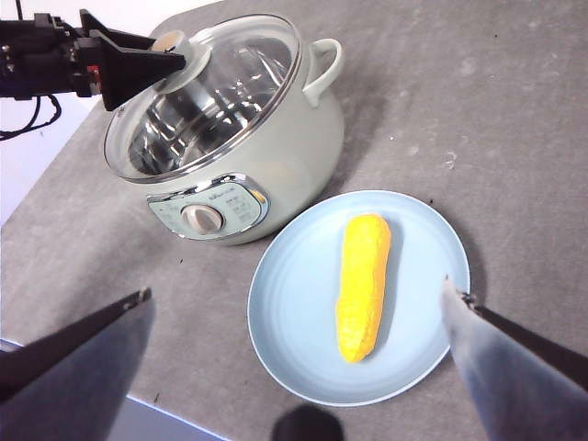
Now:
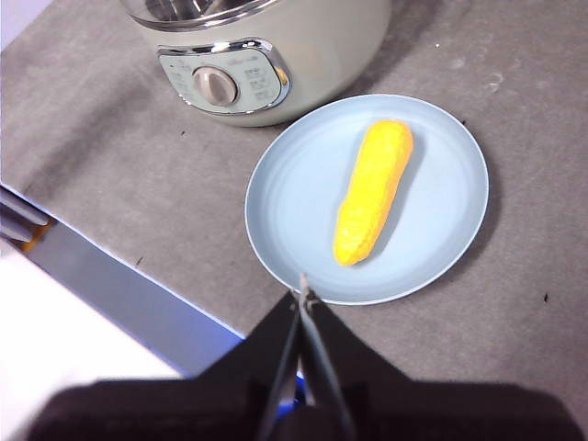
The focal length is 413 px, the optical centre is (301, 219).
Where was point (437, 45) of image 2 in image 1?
[392, 138]
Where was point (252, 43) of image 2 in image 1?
[227, 178]
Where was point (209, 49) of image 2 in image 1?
[192, 190]
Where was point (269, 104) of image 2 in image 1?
[253, 222]
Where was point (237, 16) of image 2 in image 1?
[213, 159]
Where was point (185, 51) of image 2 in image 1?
[171, 196]
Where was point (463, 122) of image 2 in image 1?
[430, 202]
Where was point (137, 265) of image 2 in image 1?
[155, 402]
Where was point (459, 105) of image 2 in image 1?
[423, 186]
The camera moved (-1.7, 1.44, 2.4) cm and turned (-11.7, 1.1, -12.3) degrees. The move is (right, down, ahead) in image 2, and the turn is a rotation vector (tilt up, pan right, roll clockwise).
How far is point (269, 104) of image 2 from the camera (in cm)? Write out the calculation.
Match in image 1: (253, 222)
Lens distortion: small
Without the rotation = (253, 222) rotated by (11.7, -1.1, 12.3) degrees = (253, 126)
Disparity in y = 126 - 104 = 22 px
Pixels from centre = 126 - 219 = -93 px
Depth = (focal length × move down - pixels from centre × move ahead) / disparity = (413 × 1.44 - (-93) × 2.4) / 22 = (594.72 - (-223.2)) / 22 = 817.92 / 22 = 37.2 cm
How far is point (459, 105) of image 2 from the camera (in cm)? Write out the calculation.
Match in image 1: (423, 186)
Lens distortion: small
Without the rotation = (423, 186) rotated by (11.7, -1.1, 12.3) degrees = (432, 127)
Disparity in x = 432 - 459 = -27 px
Pixels from centre = 432 - 301 = 131 px
Depth = (focal length × move right - pixels from centre × move ahead) / disparity = (413 × (-1.7) - 131 × 2.4) / (-27) = (-702.1 - 314.4) / (-27) = -1016.5 / (-27) = 37.6 cm
